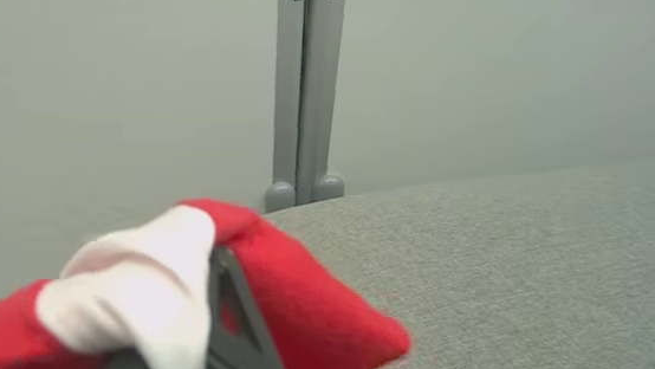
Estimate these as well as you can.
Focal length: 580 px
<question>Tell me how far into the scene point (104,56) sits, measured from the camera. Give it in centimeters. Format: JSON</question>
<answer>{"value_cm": 61.2}</answer>
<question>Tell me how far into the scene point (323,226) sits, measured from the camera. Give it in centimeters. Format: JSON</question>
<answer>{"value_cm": 44.5}</answer>
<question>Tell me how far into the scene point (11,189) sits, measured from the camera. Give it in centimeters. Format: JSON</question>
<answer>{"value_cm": 62.8}</answer>
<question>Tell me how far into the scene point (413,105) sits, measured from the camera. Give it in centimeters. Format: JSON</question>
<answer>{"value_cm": 79.5}</answer>
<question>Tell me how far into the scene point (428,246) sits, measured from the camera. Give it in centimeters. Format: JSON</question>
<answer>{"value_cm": 41.7}</answer>
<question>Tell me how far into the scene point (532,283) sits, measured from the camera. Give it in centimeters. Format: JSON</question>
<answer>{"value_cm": 38.2}</answer>
